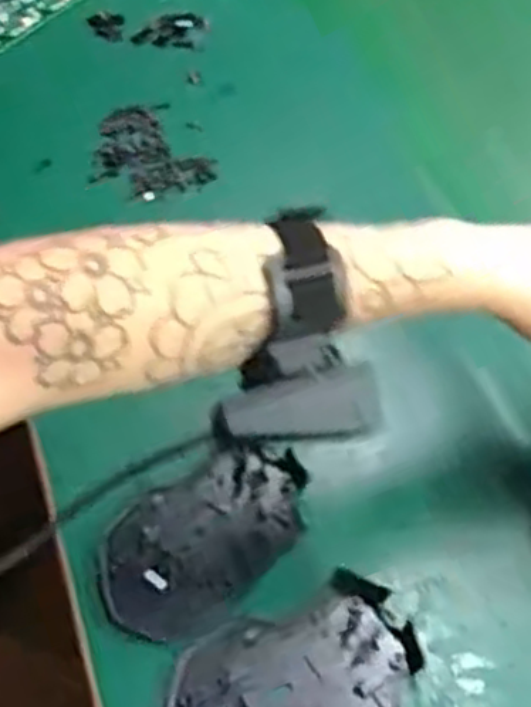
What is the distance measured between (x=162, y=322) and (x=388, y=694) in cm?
19.6

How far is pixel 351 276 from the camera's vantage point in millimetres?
399

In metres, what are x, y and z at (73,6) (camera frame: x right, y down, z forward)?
(-0.166, -0.299, 0.805)

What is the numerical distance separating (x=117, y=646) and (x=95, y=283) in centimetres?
17.9

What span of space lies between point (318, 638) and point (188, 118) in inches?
15.81

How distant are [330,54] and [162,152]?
0.560 ft

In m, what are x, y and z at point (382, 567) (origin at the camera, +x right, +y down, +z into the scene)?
(0.056, 0.102, 0.477)

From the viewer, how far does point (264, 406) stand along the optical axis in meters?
0.412

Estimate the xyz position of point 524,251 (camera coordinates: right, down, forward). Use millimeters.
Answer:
(119, -47, 444)

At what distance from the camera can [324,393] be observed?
41.9cm

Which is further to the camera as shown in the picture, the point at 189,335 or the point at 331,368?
the point at 331,368

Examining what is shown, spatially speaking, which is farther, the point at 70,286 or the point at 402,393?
the point at 402,393

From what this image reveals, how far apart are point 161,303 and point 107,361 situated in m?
0.031

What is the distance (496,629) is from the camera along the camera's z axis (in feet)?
1.536

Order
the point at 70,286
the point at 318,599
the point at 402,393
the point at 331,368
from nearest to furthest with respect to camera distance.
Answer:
the point at 70,286 → the point at 331,368 → the point at 318,599 → the point at 402,393

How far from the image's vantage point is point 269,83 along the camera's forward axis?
2.363ft

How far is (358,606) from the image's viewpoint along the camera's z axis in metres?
0.461

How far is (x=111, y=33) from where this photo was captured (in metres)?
0.783

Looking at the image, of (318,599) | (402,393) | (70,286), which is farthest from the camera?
(402,393)

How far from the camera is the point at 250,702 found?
0.435 m

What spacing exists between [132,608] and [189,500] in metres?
0.062

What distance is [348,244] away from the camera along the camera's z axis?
16.47 inches

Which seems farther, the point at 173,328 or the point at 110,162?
the point at 110,162
